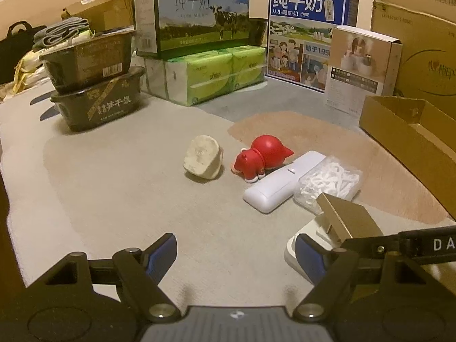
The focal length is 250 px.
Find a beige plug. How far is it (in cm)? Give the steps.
Location: (203, 161)
Edges: (197, 177), (212, 137)
Size in pixels = √((212 - 197)² + (177 - 137)²) = 43 px
Physical size ≈ 5.1 cm
Depth = focal length × physical size / size in pixels = 250 × 5.1 / 43 = 29.7 cm
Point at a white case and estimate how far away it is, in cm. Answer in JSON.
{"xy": [276, 185], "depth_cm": 27.8}
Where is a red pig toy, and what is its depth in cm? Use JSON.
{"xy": [262, 158], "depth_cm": 30.4}
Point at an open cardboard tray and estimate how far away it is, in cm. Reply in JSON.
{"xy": [424, 151], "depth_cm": 29.6}
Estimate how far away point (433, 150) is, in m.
0.277
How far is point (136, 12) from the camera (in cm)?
44.2
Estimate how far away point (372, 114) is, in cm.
39.8
